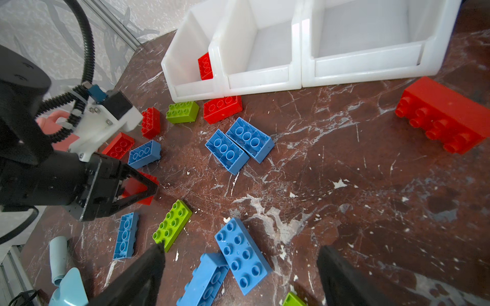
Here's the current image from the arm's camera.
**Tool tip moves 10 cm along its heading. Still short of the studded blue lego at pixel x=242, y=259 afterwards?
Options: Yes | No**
No

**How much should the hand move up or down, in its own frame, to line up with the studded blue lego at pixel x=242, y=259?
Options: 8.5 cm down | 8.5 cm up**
8.5 cm down

